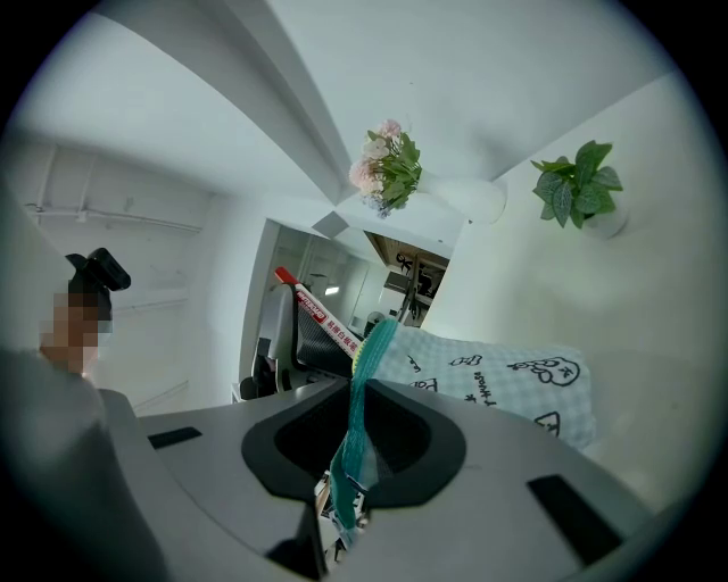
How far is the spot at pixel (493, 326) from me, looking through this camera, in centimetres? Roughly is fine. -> ~25 centimetres
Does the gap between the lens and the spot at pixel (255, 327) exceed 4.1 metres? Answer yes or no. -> no
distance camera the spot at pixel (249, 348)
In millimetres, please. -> ~1688 millimetres
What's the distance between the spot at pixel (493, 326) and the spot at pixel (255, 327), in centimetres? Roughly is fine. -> ~203 centimetres
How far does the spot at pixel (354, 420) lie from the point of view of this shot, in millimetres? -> ~96 millimetres
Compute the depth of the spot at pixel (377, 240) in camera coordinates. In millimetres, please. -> ~2748 millimetres
